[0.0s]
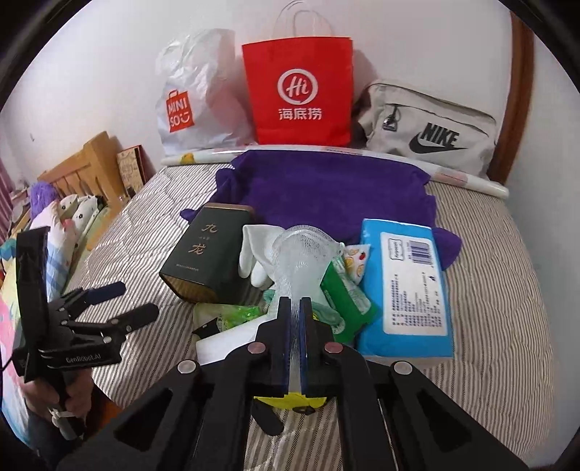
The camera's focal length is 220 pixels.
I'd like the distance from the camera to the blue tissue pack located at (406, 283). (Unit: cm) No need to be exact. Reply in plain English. 19 cm, roughly.
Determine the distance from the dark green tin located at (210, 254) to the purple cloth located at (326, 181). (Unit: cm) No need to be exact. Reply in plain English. Looks like 26 cm.
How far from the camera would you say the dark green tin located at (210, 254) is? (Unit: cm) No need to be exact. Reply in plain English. Depth: 22 cm.
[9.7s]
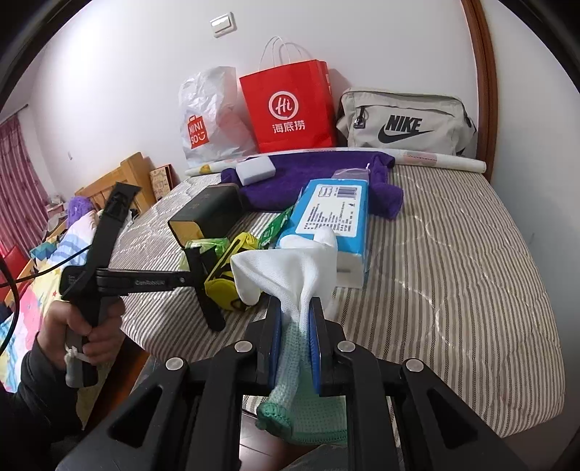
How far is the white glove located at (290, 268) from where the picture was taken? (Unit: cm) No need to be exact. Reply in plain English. Depth: 13 cm.
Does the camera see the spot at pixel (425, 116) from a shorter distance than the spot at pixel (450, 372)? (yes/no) No.
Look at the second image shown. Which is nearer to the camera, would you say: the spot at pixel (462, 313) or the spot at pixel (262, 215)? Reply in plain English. That would be the spot at pixel (462, 313).
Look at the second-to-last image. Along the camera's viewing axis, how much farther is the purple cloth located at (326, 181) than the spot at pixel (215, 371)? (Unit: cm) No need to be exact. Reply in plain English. Just about 33 cm.
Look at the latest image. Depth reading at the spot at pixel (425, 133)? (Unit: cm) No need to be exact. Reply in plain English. Roughly 42 cm from the viewpoint.
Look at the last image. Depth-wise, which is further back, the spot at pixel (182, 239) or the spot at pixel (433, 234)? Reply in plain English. That's the spot at pixel (182, 239).
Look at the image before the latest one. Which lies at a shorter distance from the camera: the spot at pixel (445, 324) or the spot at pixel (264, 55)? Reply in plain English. The closer one is the spot at pixel (445, 324).
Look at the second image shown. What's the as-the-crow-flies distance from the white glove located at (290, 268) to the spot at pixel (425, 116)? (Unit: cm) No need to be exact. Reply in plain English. Best guess: 53 cm.
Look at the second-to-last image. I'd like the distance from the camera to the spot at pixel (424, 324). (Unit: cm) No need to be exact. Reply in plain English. 16 cm from the camera.
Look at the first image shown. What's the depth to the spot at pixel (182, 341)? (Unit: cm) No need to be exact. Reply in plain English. The depth is 22 cm.
